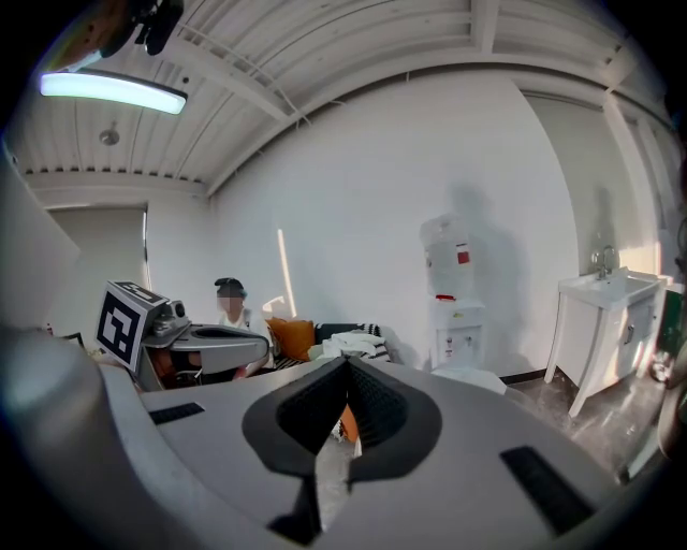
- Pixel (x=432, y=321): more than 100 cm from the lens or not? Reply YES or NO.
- NO
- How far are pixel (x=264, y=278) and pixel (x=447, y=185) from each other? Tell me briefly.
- About 189.3 cm apart.
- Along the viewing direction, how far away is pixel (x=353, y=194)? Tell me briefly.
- Approximately 117.4 cm.
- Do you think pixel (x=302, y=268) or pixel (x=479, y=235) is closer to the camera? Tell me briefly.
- Pixel (x=479, y=235), it seems.
